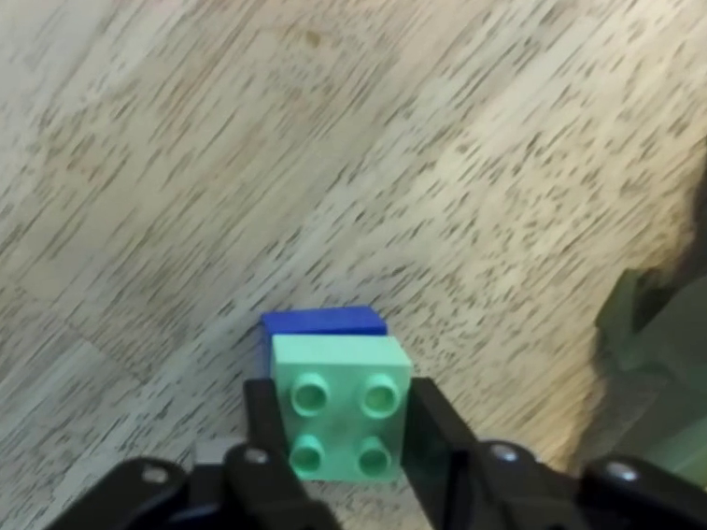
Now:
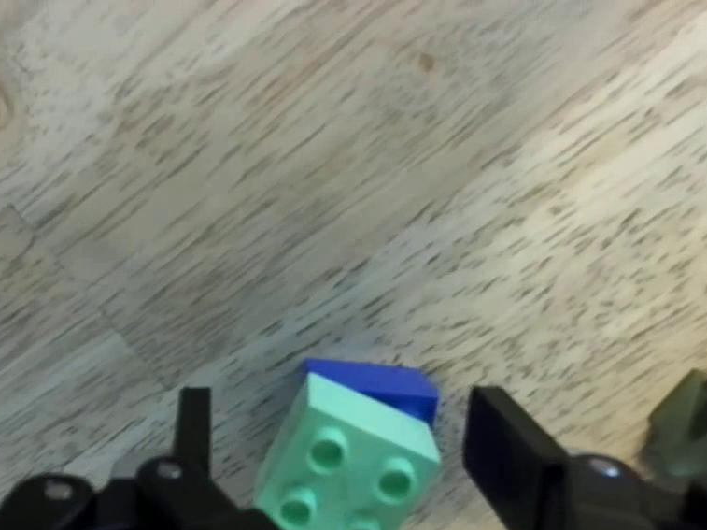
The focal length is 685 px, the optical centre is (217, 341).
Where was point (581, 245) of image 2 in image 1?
[494, 175]
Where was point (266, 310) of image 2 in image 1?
[218, 293]
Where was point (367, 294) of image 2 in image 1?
[307, 261]
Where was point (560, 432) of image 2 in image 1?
[515, 353]
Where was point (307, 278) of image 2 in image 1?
[249, 256]
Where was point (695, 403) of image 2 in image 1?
[632, 301]
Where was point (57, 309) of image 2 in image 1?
[28, 330]
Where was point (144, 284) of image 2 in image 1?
[101, 292]
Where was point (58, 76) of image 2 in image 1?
out of view
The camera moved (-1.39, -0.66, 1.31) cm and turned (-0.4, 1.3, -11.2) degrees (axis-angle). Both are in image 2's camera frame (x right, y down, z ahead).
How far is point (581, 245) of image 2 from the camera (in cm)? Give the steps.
Same point in image 1: (494, 175)
Lens distortion: small
Corrected for the turn = (494, 175) rotated by (0.4, -1.3, 11.2) degrees = (504, 227)
Disparity in x = 504 - 581 = -77 px
Pixels from centre = 504 - 217 = 287 px
Depth = (focal length × move right - pixels from centre × move ahead) / disparity = (685 × (-1.39) - 287 × 1.31) / (-77) = (-952.15 - 375.97) / (-77) = -1328.12 / (-77) = 17.2 cm
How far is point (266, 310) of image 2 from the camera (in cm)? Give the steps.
Same point in image 1: (218, 293)
Lens distortion: small
Corrected for the turn = (218, 293) rotated by (0.4, -1.3, 11.2) degrees = (212, 288)
Disparity in x = 212 - 266 = -54 px
Pixels from centre = 212 - 217 = -5 px
Depth = (focal length × move right - pixels from centre × move ahead) / disparity = (685 × (-1.39) - (-5) × 1.31) / (-54) = (-952.15 - (-6.55)) / (-54) = -945.6 / (-54) = 17.5 cm
